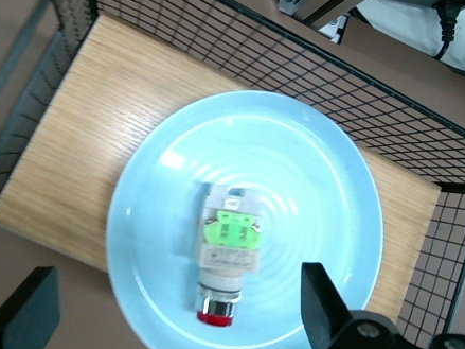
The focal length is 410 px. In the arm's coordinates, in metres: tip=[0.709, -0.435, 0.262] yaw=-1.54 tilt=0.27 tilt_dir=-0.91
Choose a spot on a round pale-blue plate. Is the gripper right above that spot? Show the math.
Round pale-blue plate: pixel (161, 188)
Where the gripper would land: (157, 225)
Gap right in the image ≈ 0.003 m
Gap up in the image ≈ 0.024 m
Image right, in the arm's axes = (cos(yaw), sin(yaw)) = (cos(-1.54), sin(-1.54)) = (0.031, -1.000)
Image up, in the arm's axes = (-sin(yaw), cos(yaw)) = (1.000, 0.031)
Move = gap right · image right + gap up · image up = 0.003 · (0.031, -1.000) + 0.024 · (1.000, 0.031) = (0.024, -0.002) m
New position = tip + move = (0.709, -0.435) + (0.024, -0.002) = (0.733, -0.437) m
Length of the move = √(0.024² + (-0.002)²) = 0.024 m
Lined up (within 0.02 m)? 0.024 ≥ 0.02, so no
